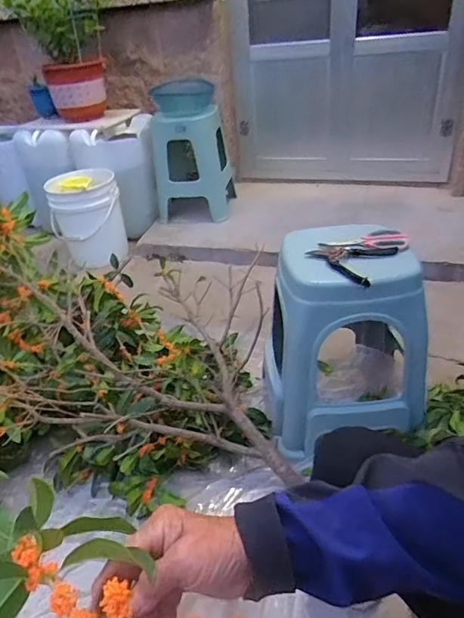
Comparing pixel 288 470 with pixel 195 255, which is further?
pixel 195 255

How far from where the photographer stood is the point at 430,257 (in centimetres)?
175.7

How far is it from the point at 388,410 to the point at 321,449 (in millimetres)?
190

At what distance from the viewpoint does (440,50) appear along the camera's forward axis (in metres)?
1.869

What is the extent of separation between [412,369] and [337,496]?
28.50 inches

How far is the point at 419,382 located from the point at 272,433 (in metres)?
0.381

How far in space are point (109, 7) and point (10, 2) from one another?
0.493 metres

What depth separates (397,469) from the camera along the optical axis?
1.261 ft

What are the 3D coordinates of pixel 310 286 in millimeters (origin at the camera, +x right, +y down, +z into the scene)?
(158, -45, 900)

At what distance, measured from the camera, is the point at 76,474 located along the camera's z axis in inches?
44.78

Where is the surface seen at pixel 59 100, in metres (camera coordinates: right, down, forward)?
(-0.885, -1.070, 2.305)

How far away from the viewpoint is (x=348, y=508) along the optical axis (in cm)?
36.3

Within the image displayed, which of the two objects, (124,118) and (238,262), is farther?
(124,118)

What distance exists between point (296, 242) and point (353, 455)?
522mm

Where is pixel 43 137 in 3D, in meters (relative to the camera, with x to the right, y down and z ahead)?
(-0.968, -0.883, 2.310)

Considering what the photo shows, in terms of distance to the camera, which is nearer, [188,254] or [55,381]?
[55,381]

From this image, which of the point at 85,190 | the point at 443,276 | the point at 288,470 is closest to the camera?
the point at 288,470

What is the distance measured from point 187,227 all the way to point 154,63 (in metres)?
0.950

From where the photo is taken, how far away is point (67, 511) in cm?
105.8

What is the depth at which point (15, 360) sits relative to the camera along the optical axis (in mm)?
1096

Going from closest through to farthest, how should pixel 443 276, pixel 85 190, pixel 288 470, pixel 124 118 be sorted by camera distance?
pixel 288 470, pixel 443 276, pixel 85 190, pixel 124 118

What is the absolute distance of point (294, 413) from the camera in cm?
108.0

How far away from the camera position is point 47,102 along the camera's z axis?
8.350ft
